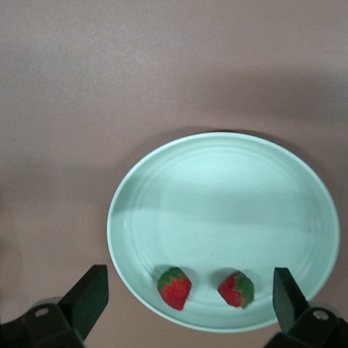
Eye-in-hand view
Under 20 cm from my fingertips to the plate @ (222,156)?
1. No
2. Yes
2

